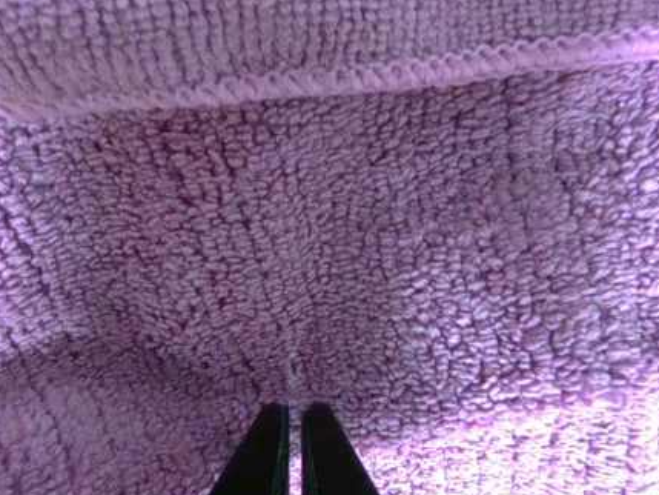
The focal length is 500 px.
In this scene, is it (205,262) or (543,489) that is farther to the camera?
(543,489)

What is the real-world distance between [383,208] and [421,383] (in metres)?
0.034

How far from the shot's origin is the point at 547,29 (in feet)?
0.254

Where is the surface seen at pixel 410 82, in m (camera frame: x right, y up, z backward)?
(0.012, 0.025, -0.077)

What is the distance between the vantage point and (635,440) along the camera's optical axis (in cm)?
10.4

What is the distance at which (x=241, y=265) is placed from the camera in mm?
85

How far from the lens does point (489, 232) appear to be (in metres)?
0.088

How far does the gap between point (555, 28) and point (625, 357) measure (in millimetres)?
61

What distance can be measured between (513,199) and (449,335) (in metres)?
0.026

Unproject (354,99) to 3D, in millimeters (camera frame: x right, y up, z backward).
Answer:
(4, 23, -79)

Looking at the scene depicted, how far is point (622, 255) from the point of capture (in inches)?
3.63

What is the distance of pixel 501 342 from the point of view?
9.3cm

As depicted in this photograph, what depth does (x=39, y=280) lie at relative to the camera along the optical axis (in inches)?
3.19

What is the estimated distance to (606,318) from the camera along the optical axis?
9.5cm

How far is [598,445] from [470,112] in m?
0.072

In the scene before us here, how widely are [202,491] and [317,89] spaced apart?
0.077m

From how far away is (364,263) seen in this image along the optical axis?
8.7 cm

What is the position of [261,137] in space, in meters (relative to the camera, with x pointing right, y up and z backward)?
(-0.011, 0.017, -0.078)

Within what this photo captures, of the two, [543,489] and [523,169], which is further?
[543,489]

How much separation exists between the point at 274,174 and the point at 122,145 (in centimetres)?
2.4
